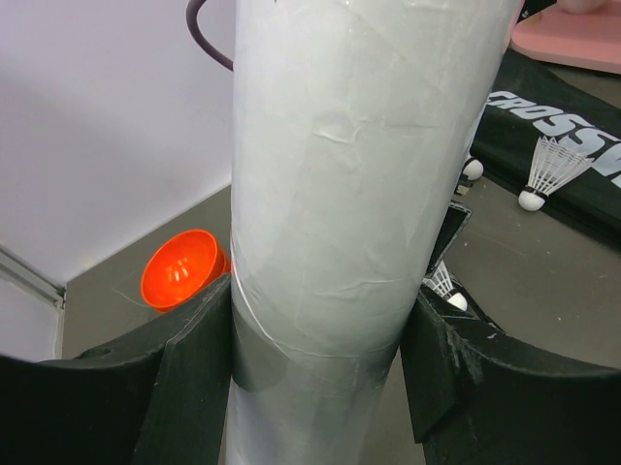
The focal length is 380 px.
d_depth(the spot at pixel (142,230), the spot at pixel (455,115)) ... 632 mm
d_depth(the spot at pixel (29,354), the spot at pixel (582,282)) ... 217 mm
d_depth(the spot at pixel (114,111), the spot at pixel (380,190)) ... 517 mm
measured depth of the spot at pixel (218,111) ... 658 mm
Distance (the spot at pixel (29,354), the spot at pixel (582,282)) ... 755 mm
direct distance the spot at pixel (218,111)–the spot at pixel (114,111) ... 163 mm
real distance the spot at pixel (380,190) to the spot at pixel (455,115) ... 20 mm
